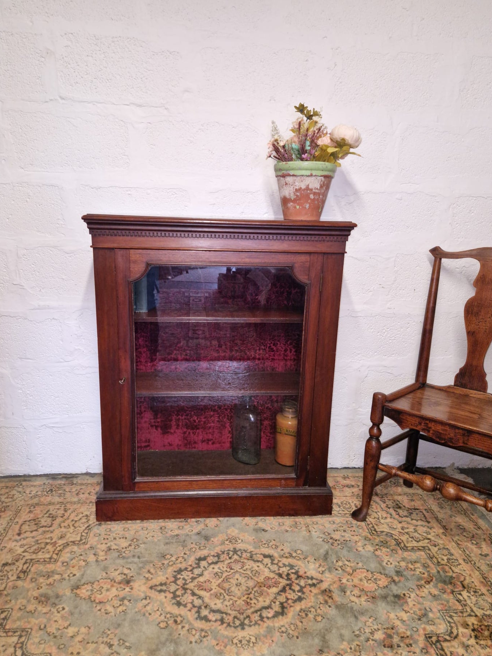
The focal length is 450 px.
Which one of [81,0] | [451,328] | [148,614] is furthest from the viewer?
[451,328]

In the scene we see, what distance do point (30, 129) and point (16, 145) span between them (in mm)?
89

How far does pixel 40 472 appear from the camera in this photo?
6.93ft

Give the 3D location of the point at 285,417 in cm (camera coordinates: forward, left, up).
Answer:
(185, -16, -37)

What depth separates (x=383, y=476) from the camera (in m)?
2.01

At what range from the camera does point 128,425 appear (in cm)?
173

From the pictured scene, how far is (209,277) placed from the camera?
1673 millimetres

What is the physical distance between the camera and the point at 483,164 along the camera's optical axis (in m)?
2.06

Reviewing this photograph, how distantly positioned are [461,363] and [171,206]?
5.14 ft

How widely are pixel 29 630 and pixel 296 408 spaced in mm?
1122

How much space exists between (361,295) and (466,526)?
41.5 inches

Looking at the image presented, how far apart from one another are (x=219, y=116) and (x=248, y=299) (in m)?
0.80

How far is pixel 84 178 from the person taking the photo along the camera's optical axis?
6.17ft

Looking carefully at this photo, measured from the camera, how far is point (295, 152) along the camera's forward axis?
5.52ft

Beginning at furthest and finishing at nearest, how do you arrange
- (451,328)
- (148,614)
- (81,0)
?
(451,328)
(81,0)
(148,614)

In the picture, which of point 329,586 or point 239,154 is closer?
point 329,586

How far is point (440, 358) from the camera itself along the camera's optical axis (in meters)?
2.22

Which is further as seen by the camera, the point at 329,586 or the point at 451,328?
the point at 451,328

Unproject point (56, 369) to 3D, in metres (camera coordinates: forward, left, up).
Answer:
(2.03, 0.85, -0.19)

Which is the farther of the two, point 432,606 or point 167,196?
point 167,196

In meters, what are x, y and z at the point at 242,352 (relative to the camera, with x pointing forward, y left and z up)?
(1.82, 0.01, -0.10)

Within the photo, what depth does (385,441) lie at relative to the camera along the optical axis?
2025 millimetres

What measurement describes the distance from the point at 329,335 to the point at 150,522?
1025 millimetres
